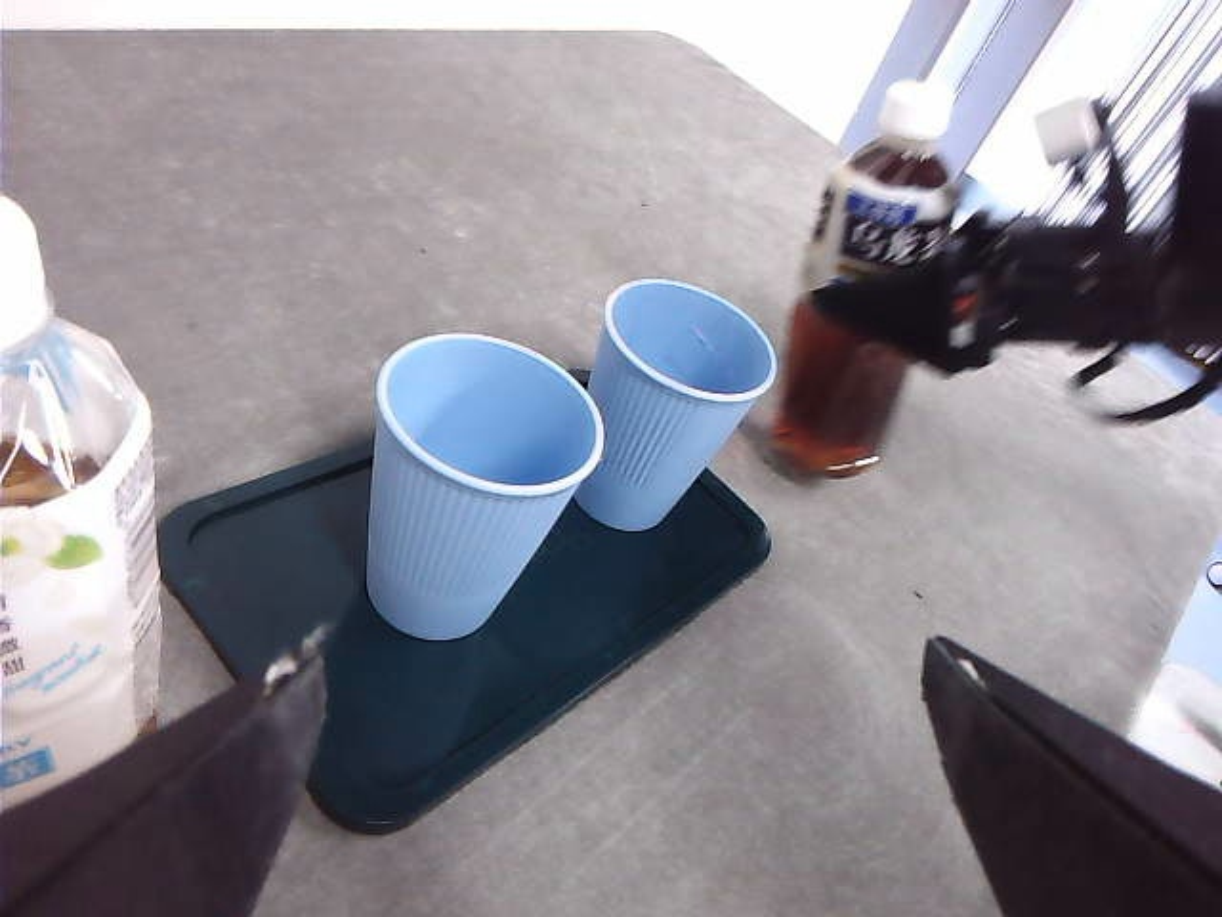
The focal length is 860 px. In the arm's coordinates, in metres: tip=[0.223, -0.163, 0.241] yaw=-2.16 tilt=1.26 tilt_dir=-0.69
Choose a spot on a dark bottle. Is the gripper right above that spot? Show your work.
Dark bottle: at (841, 383)
Going straight down, the gripper lands: below the image
Error right in the image: about 0.168 m
Error up in the image: about 0.335 m
Image right, in the arm's axes = (cos(yaw), sin(yaw)) = (cos(-2.16), sin(-2.16)) = (-0.556, -0.831)
Image up, in the arm's axes = (-sin(yaw), cos(yaw)) = (0.831, -0.556)
Move = error right * image right + error up * image up = 0.168 * (-0.556, -0.831) + 0.335 * (0.831, -0.556) = (0.185, -0.326) m
New position = tip + move = (0.223, -0.163) + (0.185, -0.326) = (0.408, -0.489) m
Length of the move = sqrt(0.185^2 + (-0.326)^2) = 0.375 m
Lined up (within 0.02 m)? 0.375 >= 0.02, so no
